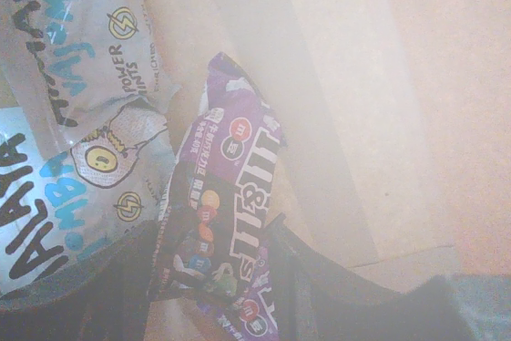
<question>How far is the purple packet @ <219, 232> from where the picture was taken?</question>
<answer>5.4 inches</answer>
